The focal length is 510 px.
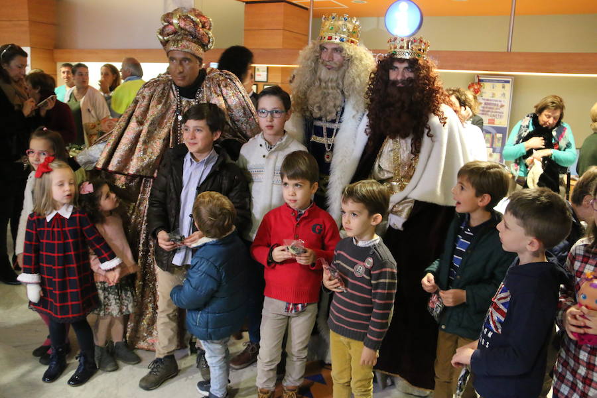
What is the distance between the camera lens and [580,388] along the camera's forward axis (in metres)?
1.83

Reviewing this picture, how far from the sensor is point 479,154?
3.24 m

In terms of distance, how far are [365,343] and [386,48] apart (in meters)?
5.53

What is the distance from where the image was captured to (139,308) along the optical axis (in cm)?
353

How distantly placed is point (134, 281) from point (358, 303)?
1740 mm

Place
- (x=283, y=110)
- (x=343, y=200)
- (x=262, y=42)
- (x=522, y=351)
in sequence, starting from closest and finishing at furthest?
(x=522, y=351) < (x=343, y=200) < (x=283, y=110) < (x=262, y=42)

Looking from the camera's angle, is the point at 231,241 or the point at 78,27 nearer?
the point at 231,241

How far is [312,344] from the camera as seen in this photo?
3.42 m

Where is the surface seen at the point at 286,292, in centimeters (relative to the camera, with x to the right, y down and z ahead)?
(-7, 51, 277)

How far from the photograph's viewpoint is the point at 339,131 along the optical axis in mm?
3160

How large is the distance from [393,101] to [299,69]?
0.78 metres

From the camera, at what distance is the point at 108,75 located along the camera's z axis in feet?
22.2

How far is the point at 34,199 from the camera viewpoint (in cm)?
295

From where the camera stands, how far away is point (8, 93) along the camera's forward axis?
412 centimetres

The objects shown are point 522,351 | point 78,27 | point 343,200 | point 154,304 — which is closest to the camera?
point 522,351

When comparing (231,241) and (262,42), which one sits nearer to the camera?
(231,241)

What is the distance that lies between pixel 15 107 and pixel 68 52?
4902 millimetres

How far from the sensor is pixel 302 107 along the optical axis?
131 inches

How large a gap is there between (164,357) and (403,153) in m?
1.94

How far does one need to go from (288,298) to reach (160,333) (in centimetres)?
96

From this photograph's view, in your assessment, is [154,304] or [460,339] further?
[154,304]

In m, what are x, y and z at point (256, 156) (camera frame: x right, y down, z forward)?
(-0.26, -0.26, 3.11)

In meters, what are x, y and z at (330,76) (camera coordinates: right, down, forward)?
(0.20, -0.77, 3.21)
